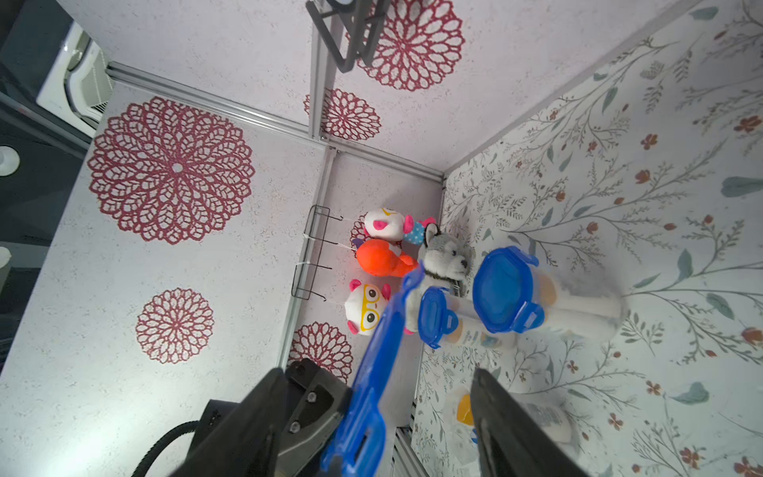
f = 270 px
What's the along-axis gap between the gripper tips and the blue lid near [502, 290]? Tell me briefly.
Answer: Around 0.171 m forward.
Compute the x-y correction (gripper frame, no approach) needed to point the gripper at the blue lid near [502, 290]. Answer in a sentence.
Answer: Move 0.132 m right and 0.092 m down.
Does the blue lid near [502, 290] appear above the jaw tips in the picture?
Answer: Yes.
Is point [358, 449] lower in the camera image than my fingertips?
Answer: Yes.
